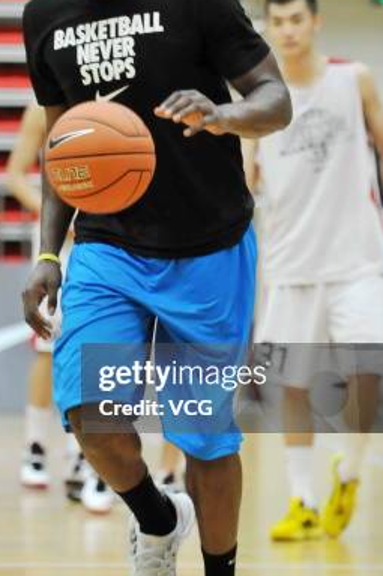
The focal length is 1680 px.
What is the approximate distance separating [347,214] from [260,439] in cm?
477

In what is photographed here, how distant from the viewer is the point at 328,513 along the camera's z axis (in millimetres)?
6195

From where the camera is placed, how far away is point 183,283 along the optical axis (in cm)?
379

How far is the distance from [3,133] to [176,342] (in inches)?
477

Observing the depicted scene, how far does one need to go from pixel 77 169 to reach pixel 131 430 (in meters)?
0.62

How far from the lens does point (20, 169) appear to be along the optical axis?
7.62 meters

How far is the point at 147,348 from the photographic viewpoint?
3.84 meters

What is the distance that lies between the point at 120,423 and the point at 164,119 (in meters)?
0.69

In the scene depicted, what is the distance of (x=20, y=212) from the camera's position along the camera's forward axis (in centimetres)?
1408

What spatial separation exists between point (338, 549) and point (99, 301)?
8.05ft

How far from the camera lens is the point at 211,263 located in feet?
12.5

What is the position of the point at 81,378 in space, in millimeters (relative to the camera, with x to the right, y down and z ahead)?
(-241, 198, 3681)

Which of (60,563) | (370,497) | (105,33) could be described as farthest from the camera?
(370,497)

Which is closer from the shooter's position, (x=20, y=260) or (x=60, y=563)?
(x=60, y=563)

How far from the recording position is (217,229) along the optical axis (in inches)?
150

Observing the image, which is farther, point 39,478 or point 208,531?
point 39,478

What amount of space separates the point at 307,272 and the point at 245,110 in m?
2.77

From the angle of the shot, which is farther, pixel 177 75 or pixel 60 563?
pixel 60 563

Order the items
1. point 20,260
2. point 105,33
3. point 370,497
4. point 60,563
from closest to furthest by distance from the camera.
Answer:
point 105,33 < point 60,563 < point 370,497 < point 20,260

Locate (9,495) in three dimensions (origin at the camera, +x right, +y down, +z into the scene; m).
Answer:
(-0.81, 0.93, 7.52)

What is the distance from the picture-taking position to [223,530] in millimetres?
3864

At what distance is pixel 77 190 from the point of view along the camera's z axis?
3.56 meters

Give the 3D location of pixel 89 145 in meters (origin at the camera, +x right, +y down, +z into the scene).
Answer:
(-0.22, -0.30, 3.53)
